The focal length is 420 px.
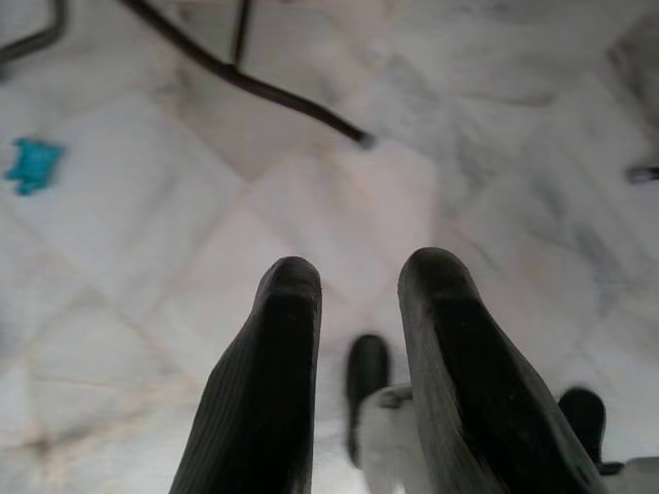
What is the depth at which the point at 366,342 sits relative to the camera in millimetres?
653

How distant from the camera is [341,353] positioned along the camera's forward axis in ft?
2.157

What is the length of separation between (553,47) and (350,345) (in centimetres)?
71.6

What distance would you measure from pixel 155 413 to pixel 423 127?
62.8 cm

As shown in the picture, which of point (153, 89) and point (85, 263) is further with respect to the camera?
point (153, 89)

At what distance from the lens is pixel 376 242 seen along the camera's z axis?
674 millimetres

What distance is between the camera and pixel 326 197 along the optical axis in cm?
68.2

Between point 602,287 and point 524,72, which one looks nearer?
point 602,287

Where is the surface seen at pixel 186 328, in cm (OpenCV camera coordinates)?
(-22.3, 12.6, 65.0)

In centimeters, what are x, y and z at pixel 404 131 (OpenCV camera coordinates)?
(12.1, -19.5, 71.8)

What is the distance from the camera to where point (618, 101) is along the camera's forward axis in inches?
33.09

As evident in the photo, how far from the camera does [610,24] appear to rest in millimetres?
864

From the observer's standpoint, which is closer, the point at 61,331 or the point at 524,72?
the point at 61,331

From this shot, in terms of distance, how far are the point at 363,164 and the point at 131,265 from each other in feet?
1.316

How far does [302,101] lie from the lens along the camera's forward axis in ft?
2.007

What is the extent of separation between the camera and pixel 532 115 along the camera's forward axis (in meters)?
0.802

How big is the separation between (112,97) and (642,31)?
104.8cm

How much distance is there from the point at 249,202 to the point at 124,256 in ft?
0.698

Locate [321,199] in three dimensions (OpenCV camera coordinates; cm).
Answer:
(-1.8, -7.6, 68.2)

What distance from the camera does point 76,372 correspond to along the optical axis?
0.639m

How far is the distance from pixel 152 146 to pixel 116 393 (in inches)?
15.85
